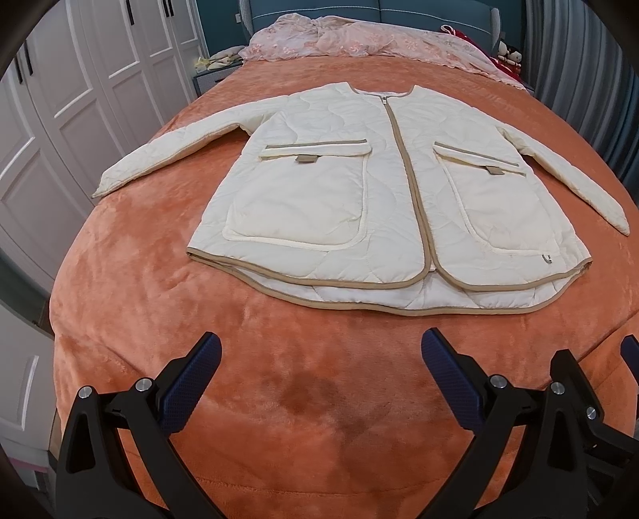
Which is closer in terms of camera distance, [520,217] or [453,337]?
[453,337]

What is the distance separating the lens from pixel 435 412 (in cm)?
15.0

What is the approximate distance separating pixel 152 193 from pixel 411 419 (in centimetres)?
46.4

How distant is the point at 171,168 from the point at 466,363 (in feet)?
1.62

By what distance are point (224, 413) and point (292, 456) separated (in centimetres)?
6.5

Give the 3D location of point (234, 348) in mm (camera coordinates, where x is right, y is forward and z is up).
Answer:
(-73, 193, -77)

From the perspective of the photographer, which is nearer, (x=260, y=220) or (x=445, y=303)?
(x=445, y=303)

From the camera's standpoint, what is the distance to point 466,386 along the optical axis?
2.52 inches

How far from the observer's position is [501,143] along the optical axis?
0.32m

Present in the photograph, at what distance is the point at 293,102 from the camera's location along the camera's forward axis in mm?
441

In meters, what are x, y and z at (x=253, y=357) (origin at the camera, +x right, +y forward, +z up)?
(-0.055, 0.188, -0.081)

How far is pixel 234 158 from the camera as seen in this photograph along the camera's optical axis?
369 millimetres

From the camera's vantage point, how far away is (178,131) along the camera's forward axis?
43.6 cm

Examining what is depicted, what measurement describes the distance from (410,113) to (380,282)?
38.9cm

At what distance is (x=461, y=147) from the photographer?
316 millimetres

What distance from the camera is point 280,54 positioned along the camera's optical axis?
37.63 inches

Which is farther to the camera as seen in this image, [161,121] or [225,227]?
[161,121]

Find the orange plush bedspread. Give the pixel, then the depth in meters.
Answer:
(160, 319), 0.209 meters
